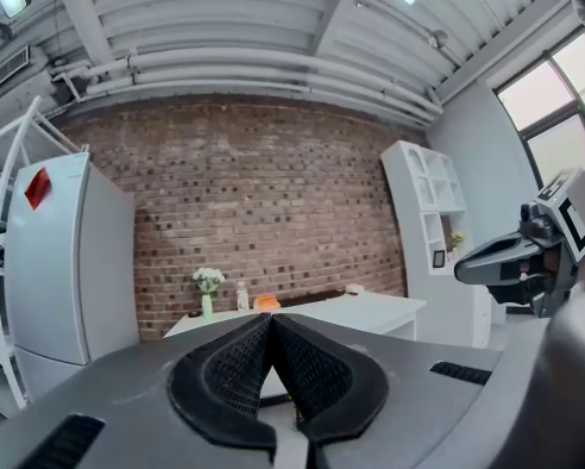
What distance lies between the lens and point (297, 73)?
1217 millimetres

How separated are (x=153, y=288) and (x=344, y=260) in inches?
53.38

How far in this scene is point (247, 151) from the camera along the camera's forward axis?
1.261 m

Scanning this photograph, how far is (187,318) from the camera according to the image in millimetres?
877

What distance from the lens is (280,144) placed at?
1.358m

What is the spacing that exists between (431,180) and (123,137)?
104.95 inches

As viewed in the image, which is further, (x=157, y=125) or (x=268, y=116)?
(x=268, y=116)

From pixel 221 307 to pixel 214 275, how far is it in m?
0.245

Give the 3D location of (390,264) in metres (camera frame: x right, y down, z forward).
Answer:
(0.879, 0.272, 1.538)

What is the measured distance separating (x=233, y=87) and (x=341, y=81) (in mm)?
990

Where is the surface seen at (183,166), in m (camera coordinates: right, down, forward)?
(-0.765, -0.490, 1.087)

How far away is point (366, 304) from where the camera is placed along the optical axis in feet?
3.137

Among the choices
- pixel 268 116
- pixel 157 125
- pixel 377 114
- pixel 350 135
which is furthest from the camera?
pixel 377 114

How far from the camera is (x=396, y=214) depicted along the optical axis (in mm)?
1657

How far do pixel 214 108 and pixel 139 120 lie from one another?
64.6cm

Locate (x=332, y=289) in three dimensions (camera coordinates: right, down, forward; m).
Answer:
(0.299, 0.410, 1.316)

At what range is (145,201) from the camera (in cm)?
96.9

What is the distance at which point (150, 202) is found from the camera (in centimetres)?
98.1

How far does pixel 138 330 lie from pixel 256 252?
917mm

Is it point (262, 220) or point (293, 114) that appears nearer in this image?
point (262, 220)

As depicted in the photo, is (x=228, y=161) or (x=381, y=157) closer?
(x=228, y=161)

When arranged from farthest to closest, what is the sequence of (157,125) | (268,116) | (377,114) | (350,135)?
(377,114) → (350,135) → (268,116) → (157,125)

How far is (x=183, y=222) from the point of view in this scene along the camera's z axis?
104.4 cm
